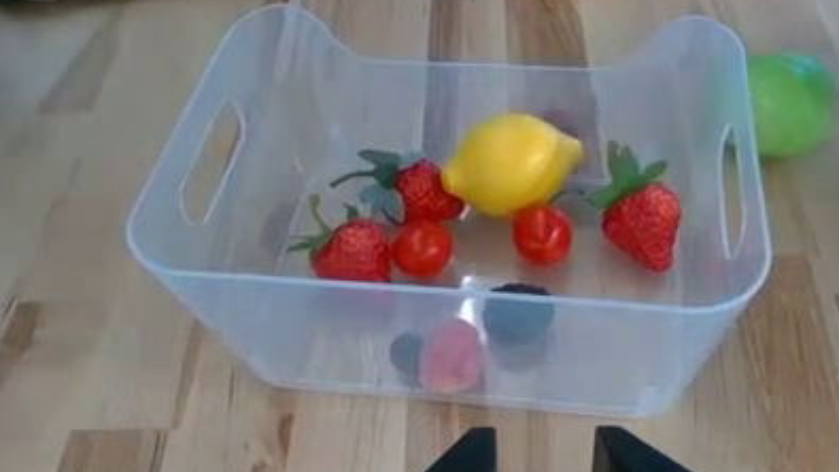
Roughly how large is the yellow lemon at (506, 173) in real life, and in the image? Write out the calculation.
Actual size ≈ 4.6 cm
Edge pixels: (480, 214), (541, 119)
Size in the image = √((541 - 480)² + (214 - 119)²) = 113 px
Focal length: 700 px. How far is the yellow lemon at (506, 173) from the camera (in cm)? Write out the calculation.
Depth = focal length · actual size / size in the image = 700 · 4.6 / 113 = 28.5 cm
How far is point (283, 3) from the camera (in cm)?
41.8
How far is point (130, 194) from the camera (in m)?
0.34
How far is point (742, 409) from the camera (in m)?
0.26
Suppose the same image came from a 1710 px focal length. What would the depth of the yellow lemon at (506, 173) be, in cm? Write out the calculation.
Depth = focal length · actual size / size in the image = 1710 · 4.6 / 113 = 69.6 cm
